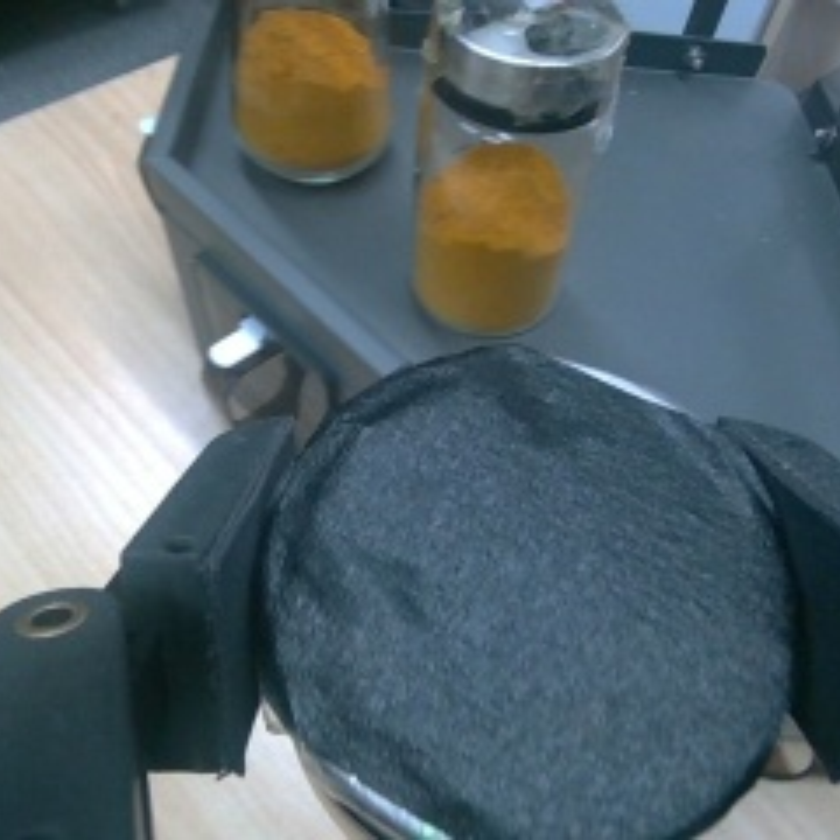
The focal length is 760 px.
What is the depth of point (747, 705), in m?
0.073
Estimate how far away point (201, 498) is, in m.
0.079
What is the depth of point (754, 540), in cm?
8.1
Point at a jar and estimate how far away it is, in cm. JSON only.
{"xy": [309, 78], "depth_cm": 27.2}
